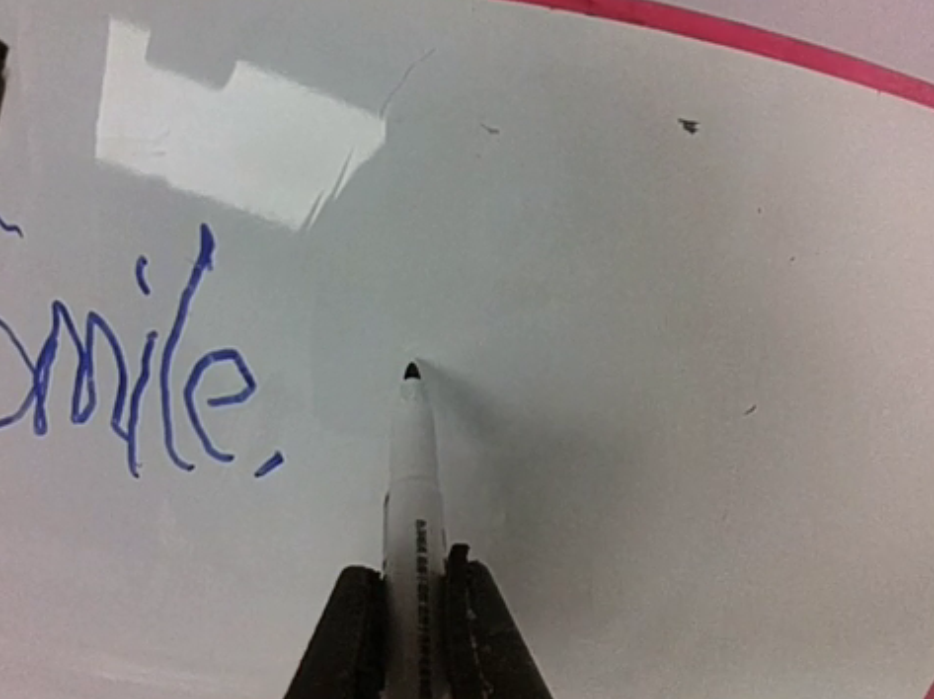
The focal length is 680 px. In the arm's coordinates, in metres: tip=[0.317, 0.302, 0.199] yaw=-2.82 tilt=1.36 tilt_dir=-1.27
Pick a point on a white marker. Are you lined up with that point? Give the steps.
White marker: pixel (417, 696)
Going straight down, the gripper lands at: (424, 593)
Gap right in the picture ≈ -0.003 m
Gap up in the picture ≈ -0.020 m
Picture right, in the arm's axes = (cos(yaw), sin(yaw)) = (cos(-2.82), sin(-2.82)) = (-0.949, -0.316)
Picture up, in the arm's axes = (-sin(yaw), cos(yaw)) = (0.316, -0.949)
Move = gap right * picture right + gap up * picture up = -0.003 * (-0.949, -0.316) + (-0.020) * (0.316, -0.949) = (-0.003, 0.020) m
New position = tip + move = (0.317, 0.302) + (-0.003, 0.020) = (0.314, 0.322) m
Length of the move = sqrt((-0.003)^2 + 0.020^2) = 0.02022 m
Lined up (within 0.02 m)? 0.02022 >= 0.02, so no
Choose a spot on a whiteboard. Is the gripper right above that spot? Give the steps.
Whiteboard: pixel (711, 271)
Going straight down, the gripper lands at: (424, 593)
Gap right in the picture ≈ 0.063 m
Gap up in the picture ≈ 0.065 m
Picture right, in the arm's axes = (cos(yaw), sin(yaw)) = (cos(-2.82), sin(-2.82)) = (-0.949, -0.316)
Picture up, in the arm's axes = (-sin(yaw), cos(yaw)) = (0.316, -0.949)
Move = gap right * picture right + gap up * picture up = 0.063 * (-0.949, -0.316) + 0.065 * (0.316, -0.949) = (-0.039, -0.082) m
New position = tip + move = (0.317, 0.302) + (-0.039, -0.082) = (0.278, 0.220) m
Length of the move = sqrt((-0.039)^2 + (-0.082)^2) = 0.091 m
Lined up (within 0.02 m)? 0.091 >= 0.02, so no
